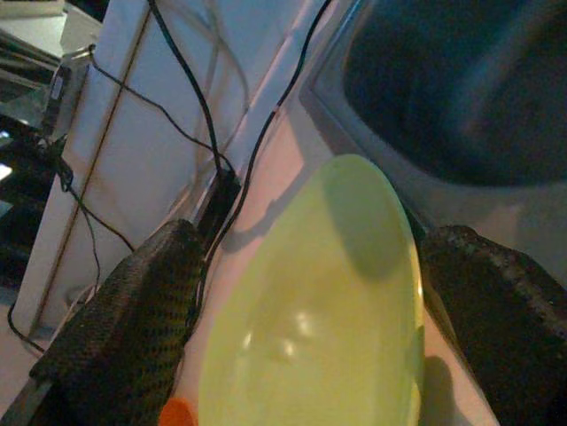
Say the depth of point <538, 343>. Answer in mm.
60 mm
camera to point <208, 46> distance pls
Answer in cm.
45.2 cm
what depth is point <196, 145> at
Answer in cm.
51.6 cm
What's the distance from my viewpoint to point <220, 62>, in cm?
46.7 cm
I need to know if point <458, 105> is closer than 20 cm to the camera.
no
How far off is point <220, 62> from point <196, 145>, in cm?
11.9 cm
